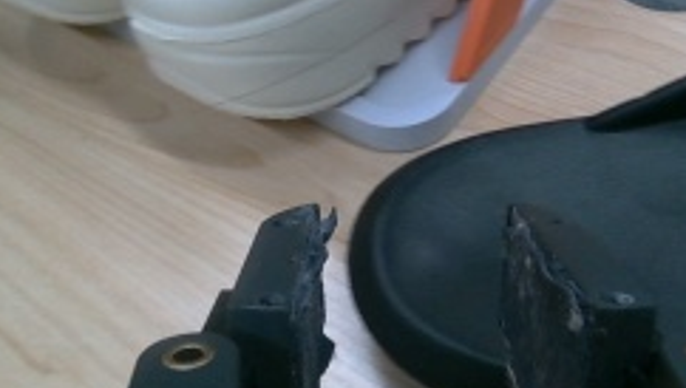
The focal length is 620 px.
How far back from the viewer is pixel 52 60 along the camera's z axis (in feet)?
0.91

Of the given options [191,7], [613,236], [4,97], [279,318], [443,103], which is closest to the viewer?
[279,318]

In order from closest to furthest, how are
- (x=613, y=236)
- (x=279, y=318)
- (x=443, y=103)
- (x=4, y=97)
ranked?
(x=279, y=318)
(x=613, y=236)
(x=443, y=103)
(x=4, y=97)

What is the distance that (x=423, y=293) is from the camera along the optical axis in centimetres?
15.2

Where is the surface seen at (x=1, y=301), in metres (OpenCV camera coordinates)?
(-0.112, 0.036, 0.204)

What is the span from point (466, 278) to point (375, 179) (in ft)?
0.21

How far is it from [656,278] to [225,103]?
0.14 metres

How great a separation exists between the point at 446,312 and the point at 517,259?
0.05 meters

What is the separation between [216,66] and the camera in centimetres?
18.9

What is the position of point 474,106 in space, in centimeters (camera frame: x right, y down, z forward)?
(4.8, -3.1, 22.2)

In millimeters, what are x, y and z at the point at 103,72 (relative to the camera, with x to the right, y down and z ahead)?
(-101, -52, 268)

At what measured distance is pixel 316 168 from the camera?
0.22 m

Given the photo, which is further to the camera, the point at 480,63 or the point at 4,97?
the point at 4,97

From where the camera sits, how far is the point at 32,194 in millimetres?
231

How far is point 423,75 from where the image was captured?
0.716 ft

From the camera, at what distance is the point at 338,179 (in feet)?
0.69

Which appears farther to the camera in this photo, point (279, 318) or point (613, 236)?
point (613, 236)

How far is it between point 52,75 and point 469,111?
0.18m

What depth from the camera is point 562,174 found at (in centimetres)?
16.8

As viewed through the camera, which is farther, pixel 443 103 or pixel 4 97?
pixel 4 97

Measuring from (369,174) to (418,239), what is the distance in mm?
54

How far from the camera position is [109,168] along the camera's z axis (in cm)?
23.3

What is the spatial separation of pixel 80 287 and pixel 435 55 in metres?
0.14
